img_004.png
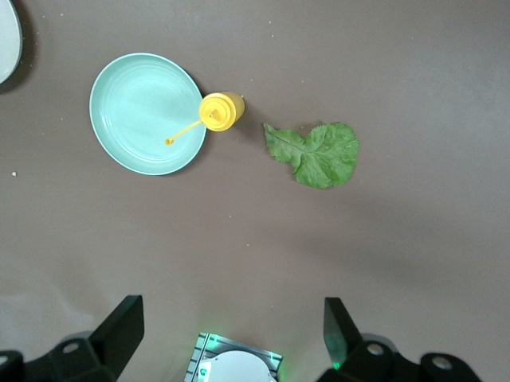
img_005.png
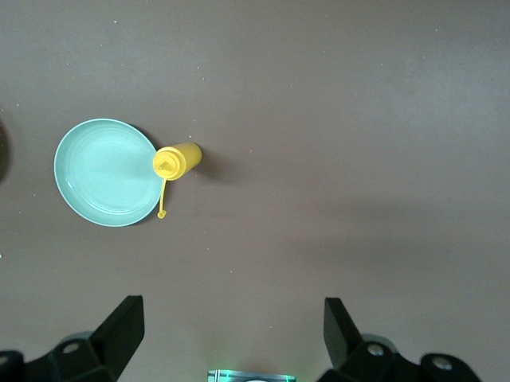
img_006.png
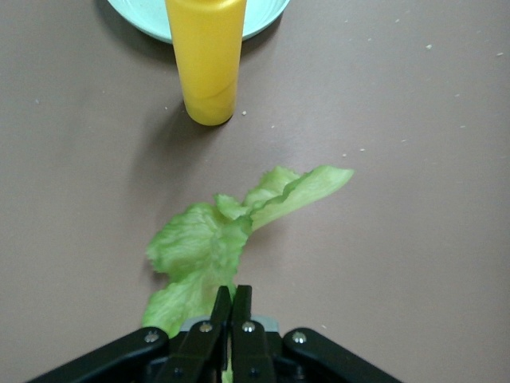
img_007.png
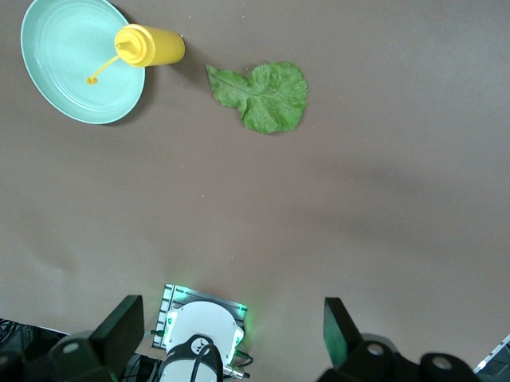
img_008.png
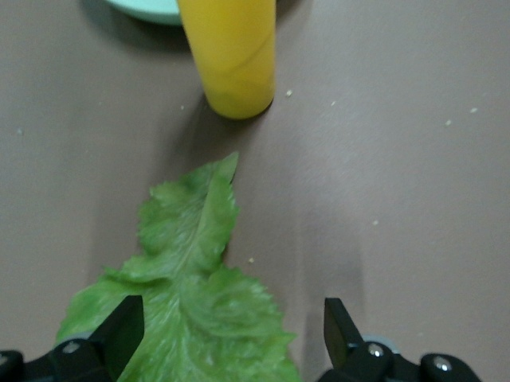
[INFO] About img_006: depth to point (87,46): 290 mm
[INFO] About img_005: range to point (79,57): 529 mm
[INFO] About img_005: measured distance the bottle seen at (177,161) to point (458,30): 510 mm
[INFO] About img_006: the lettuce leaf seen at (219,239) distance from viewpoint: 165 mm
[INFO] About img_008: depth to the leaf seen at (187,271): 161 mm
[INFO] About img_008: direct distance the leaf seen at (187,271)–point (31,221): 106 mm
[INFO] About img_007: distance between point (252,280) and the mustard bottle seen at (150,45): 493 mm
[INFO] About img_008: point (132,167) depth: 195 mm
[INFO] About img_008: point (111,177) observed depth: 193 mm
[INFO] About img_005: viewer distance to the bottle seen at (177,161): 423 mm
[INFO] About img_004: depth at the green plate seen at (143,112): 527 mm
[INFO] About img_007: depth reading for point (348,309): 682 mm
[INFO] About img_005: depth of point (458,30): 513 mm
